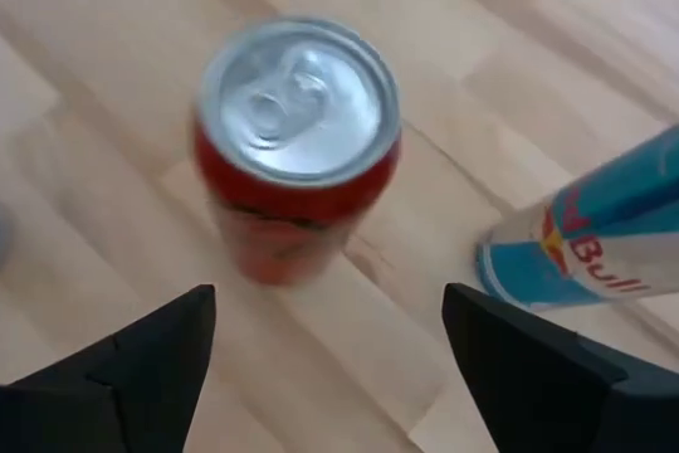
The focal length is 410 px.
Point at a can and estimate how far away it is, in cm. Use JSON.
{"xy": [599, 246], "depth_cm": 14.5}
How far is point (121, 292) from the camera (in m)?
0.21
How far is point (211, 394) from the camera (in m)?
0.20
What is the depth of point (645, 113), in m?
0.27
